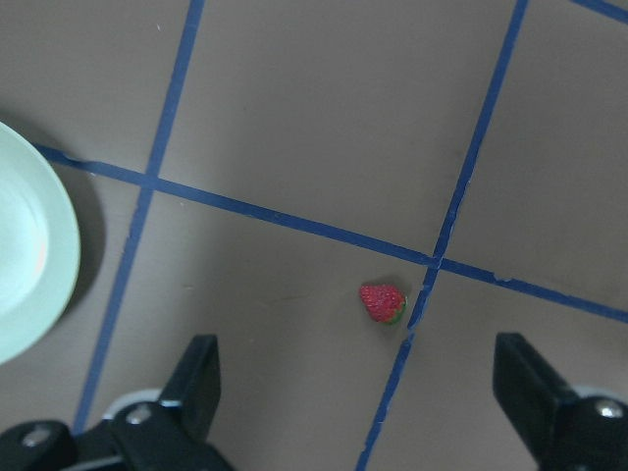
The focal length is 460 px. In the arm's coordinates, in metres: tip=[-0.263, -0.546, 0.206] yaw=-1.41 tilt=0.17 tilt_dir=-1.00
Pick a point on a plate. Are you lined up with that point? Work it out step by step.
Plate: pixel (40, 240)
Going straight down, the gripper lands at: (302, 244)
Gap right in the picture ~ -0.194 m
Gap up in the picture ~ 0.011 m
Picture right, in the arm's axes = (cos(yaw), sin(yaw)) = (cos(-1.41), sin(-1.41)) = (0.160, -0.987)
Picture up, in the arm's axes = (-sin(yaw), cos(yaw)) = (0.987, 0.160)
Move = gap right * picture right + gap up * picture up = -0.194 * (0.160, -0.987) + 0.011 * (0.987, 0.160) = (-0.020, 0.193) m
Goal = tip + move = (-0.263, -0.546) + (-0.020, 0.193) = (-0.283, -0.353) m
Distance to move = sqrt((-0.020)**2 + 0.193**2) = 0.194 m
Lined up (within 0.02 m)? 0.194 >= 0.02, so no
